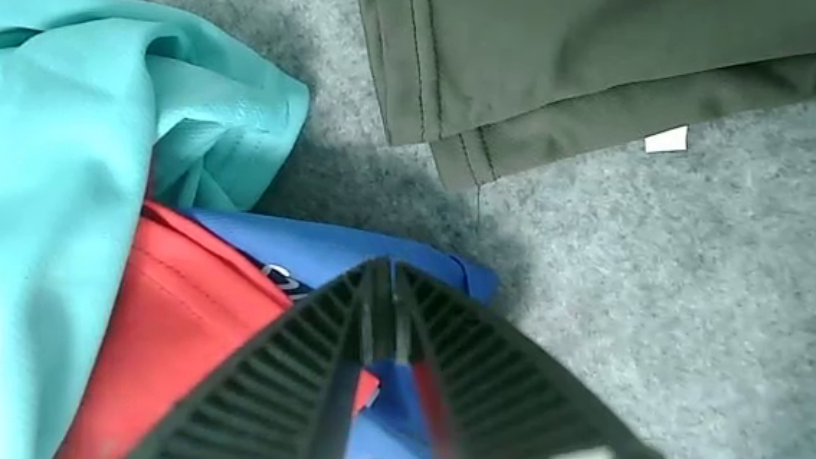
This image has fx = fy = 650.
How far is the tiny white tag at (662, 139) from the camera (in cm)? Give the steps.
Actual size ≈ 1.4 cm
Endpoints: (643, 141), (686, 138)
Size in pixels = √((686 - 643)² + (141 - 138)²) = 43 px
Depth = focal length × actual size / size in pixels = 650 × 1.4 / 43 = 21.2 cm
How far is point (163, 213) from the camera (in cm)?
19.6
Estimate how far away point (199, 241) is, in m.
0.20
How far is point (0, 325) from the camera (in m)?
0.16
